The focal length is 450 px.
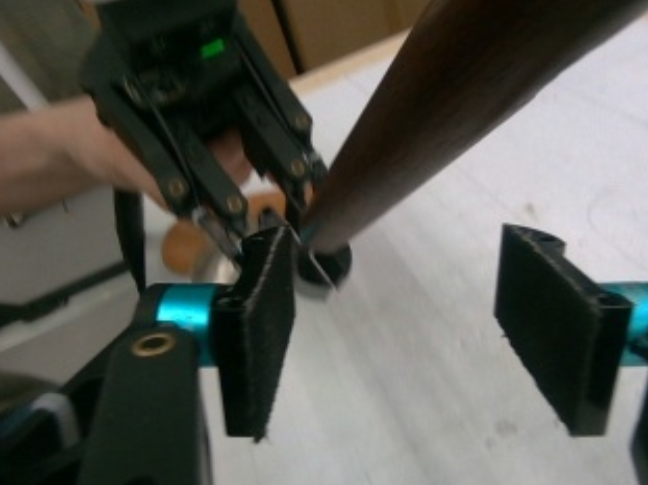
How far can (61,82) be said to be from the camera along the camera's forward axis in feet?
8.510

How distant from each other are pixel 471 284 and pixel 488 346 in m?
0.042

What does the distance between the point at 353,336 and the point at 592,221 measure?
0.520 feet

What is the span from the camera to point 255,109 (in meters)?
0.202

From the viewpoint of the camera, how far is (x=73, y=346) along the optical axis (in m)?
1.404

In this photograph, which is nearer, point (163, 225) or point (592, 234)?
point (592, 234)

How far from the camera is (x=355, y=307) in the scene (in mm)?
271

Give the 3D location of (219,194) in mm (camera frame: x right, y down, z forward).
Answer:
(-41, -19, 182)

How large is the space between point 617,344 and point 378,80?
463 mm

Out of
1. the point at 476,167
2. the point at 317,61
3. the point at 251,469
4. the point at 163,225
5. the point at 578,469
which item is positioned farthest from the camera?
the point at 317,61

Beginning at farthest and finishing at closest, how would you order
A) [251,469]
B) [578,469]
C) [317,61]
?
[317,61], [251,469], [578,469]

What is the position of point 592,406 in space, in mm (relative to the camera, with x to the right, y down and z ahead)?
(43, 26, 70)

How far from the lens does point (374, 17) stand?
184.7cm

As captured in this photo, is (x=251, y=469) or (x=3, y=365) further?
(x=3, y=365)

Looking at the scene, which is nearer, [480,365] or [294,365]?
[480,365]

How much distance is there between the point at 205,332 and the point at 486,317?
7.64 inches

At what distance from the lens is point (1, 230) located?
2.123 meters

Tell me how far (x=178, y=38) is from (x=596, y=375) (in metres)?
0.182

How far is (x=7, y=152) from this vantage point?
0.960 ft

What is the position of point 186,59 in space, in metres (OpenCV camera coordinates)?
(-0.058, -0.078, 0.196)

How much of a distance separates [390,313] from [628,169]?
183 mm

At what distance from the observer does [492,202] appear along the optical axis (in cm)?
29.8

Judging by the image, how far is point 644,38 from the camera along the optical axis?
0.387 metres
